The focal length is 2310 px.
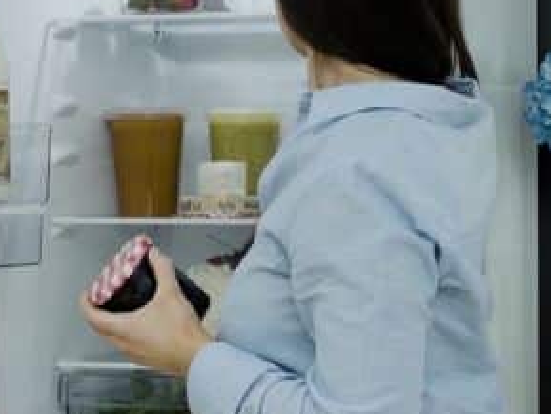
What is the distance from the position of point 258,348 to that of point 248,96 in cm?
118

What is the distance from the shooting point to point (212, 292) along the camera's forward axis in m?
2.82

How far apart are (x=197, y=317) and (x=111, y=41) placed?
993mm

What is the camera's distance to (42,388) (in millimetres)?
2812

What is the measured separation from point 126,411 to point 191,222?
26 centimetres

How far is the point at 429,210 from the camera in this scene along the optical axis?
1.76 metres

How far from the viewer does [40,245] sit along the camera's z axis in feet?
8.45

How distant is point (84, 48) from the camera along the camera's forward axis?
9.31 ft

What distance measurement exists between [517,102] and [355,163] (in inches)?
47.3

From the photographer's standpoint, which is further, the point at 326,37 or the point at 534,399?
the point at 534,399

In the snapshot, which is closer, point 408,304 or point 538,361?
point 408,304

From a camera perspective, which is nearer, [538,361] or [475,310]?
[475,310]

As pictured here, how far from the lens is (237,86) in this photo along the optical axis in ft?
9.80

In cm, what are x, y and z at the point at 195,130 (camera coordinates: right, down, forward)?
(-10, -10, 300)

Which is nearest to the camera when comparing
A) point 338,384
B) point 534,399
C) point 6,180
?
point 338,384

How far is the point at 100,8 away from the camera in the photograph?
9.47 feet

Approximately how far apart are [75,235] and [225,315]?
1.04 meters

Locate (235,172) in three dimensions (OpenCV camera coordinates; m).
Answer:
(-0.05, -0.04, 2.79)

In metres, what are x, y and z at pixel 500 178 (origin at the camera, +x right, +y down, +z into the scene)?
(0.28, -0.04, 2.83)

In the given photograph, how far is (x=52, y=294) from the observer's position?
2.83m

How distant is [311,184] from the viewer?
69.3 inches

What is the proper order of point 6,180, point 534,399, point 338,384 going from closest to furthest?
point 338,384
point 6,180
point 534,399

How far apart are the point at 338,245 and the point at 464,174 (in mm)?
151
